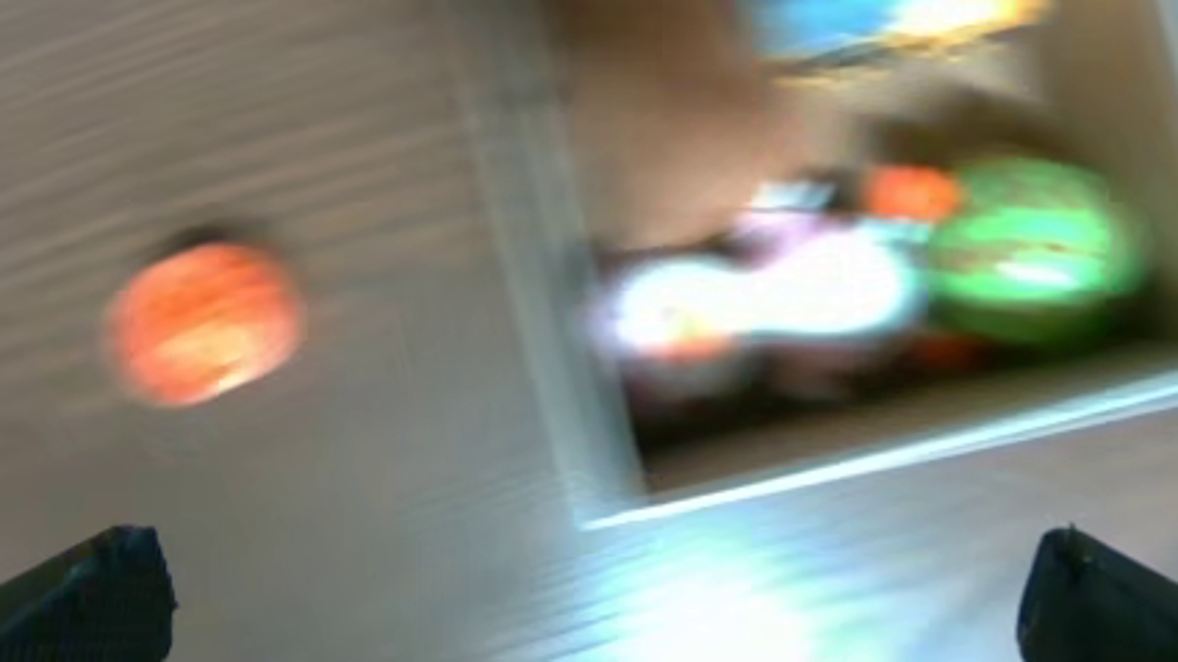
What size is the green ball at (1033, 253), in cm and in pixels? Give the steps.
Actual size ≈ 6.3 cm
Edge pixels: (948, 222), (1135, 290)
Size in pixels = √((1135 − 948)² + (290 − 222)²) = 199 px
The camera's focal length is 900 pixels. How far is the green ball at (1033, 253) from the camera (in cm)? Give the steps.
Depth = focal length × actual size ÷ size in pixels = 900 × 6.3 ÷ 199 = 28.5 cm
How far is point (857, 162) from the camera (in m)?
0.337
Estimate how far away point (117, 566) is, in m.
0.087
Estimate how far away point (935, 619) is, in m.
0.337
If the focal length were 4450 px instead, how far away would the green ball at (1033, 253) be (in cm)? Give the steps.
Depth = focal length × actual size ÷ size in pixels = 4450 × 6.3 ÷ 199 = 140.9 cm
